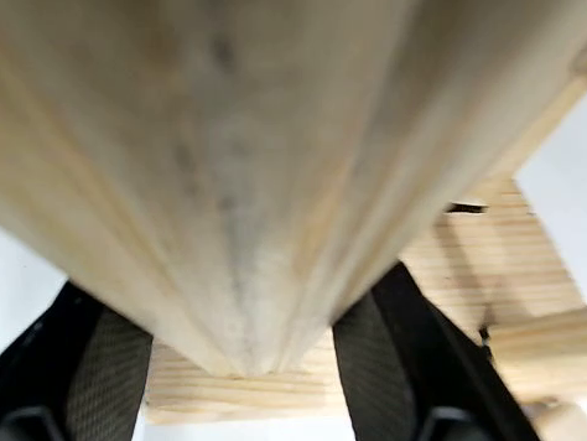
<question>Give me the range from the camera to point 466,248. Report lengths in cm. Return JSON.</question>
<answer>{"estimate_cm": 21.9}</answer>
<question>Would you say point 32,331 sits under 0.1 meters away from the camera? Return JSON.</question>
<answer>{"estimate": true}</answer>
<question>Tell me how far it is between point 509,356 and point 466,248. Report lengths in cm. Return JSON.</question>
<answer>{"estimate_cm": 5.9}</answer>
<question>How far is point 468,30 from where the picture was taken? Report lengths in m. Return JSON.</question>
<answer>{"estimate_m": 0.040}</answer>
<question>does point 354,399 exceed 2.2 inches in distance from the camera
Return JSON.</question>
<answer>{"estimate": true}</answer>
